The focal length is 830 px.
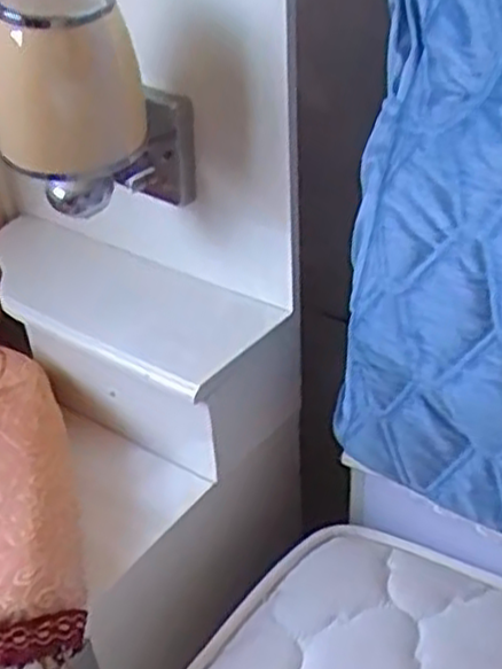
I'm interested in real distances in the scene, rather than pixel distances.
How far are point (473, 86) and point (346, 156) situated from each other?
15.49 inches

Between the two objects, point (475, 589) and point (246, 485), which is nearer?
point (475, 589)

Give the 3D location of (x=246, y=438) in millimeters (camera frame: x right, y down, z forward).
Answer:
(-4, 112, 886)

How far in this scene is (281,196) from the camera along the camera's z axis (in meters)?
0.705

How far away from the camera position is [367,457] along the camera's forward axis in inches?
29.89

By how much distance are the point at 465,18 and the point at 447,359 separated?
0.249 meters

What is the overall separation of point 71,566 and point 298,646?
0.697 feet

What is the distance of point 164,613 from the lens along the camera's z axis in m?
0.931

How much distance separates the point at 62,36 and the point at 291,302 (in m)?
0.304

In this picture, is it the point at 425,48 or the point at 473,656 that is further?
the point at 473,656

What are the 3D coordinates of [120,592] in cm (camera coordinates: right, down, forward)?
(-15.0, 29.7, 93.9)

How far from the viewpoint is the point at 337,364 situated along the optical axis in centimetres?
102.1

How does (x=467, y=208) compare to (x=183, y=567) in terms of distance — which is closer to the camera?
(x=467, y=208)

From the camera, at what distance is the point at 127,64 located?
0.647m

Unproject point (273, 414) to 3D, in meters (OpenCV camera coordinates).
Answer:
(0.023, 0.084, 0.863)

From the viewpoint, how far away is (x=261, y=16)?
62.0cm

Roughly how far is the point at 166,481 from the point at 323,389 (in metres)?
0.266

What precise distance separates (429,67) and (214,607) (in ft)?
2.002

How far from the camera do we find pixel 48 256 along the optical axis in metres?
0.979

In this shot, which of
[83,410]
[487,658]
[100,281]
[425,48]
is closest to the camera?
[425,48]

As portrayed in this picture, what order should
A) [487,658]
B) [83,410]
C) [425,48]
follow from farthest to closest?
[83,410] > [487,658] > [425,48]

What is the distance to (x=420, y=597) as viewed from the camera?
0.740 metres

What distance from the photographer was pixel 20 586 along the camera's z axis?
2.034 ft
